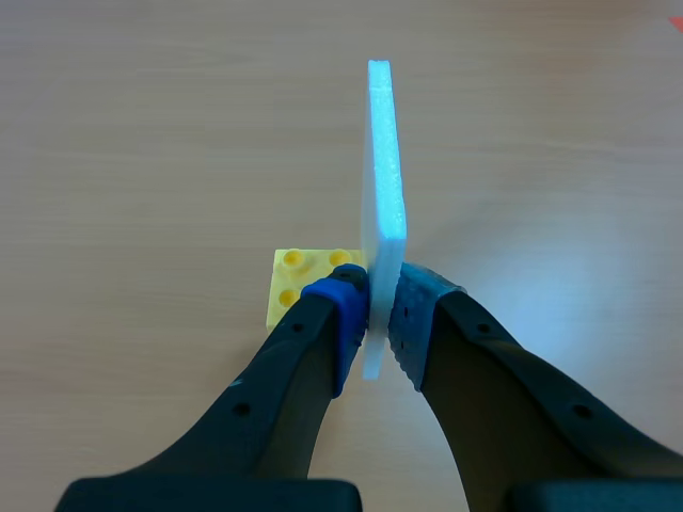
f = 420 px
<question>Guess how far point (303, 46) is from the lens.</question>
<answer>~32.5 cm</answer>
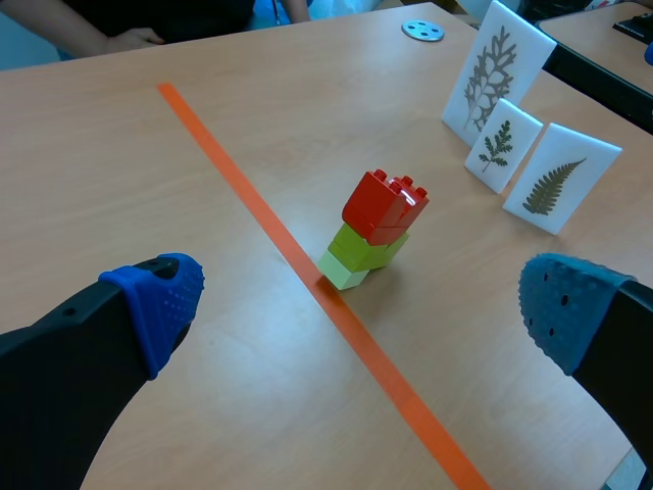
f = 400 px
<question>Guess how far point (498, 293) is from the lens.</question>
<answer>~37.5 cm</answer>
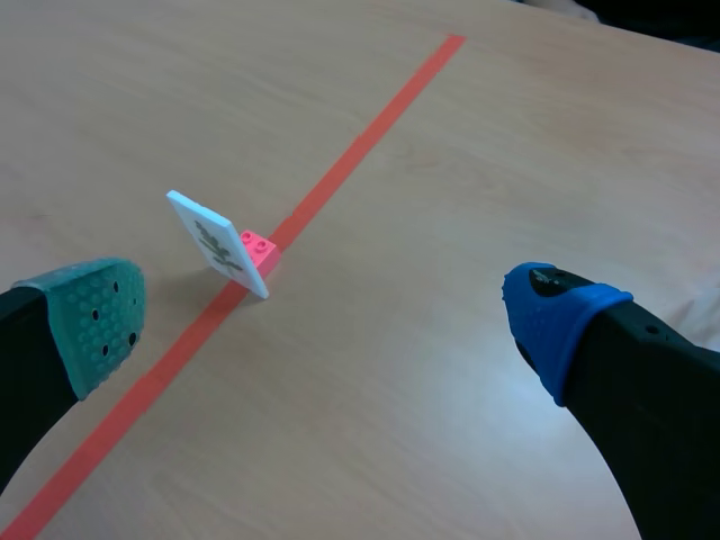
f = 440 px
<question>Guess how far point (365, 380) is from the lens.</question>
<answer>~31.4 cm</answer>
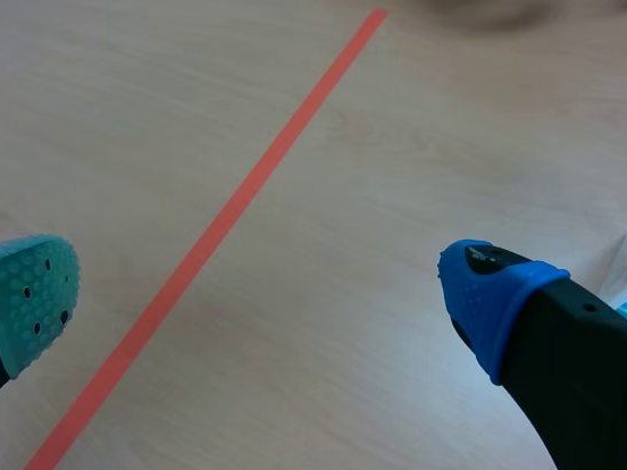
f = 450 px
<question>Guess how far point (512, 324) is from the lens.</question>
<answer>~8.9 cm</answer>
